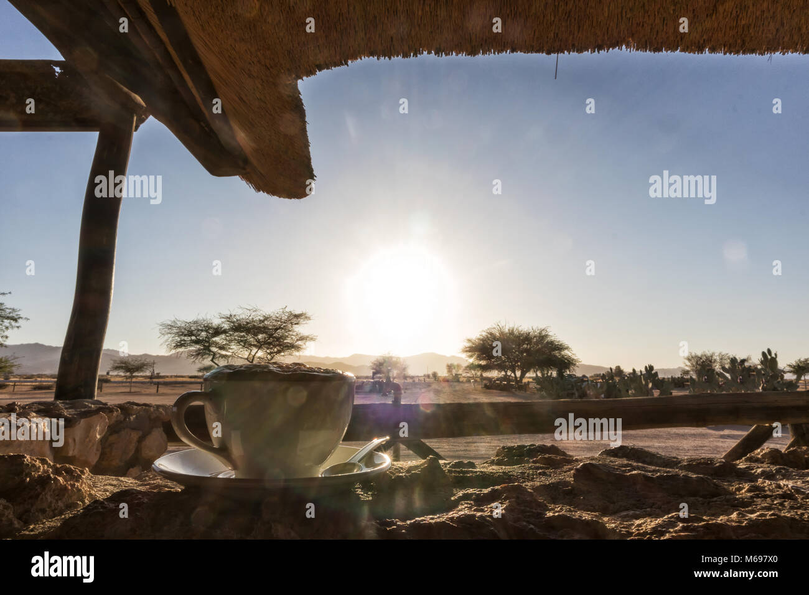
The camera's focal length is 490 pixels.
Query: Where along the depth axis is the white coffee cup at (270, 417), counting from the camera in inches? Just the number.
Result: 11.6
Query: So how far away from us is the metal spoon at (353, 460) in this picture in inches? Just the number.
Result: 14.3
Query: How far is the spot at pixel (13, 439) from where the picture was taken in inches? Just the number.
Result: 17.2
